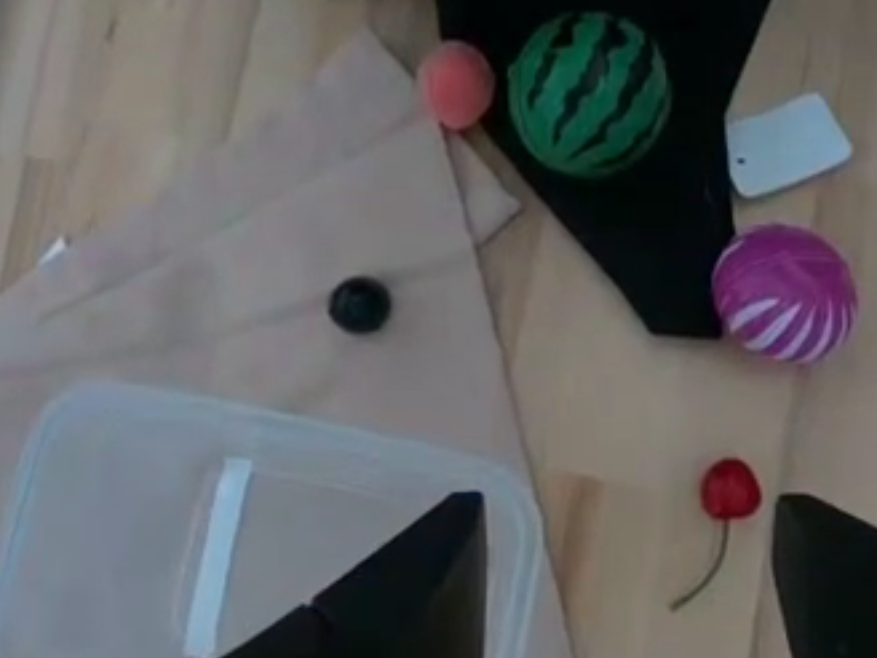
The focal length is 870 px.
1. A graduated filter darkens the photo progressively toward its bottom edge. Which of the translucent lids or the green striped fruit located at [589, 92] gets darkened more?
the translucent lids
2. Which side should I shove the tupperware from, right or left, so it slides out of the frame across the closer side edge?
right
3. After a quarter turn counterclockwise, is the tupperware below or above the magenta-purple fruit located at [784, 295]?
below
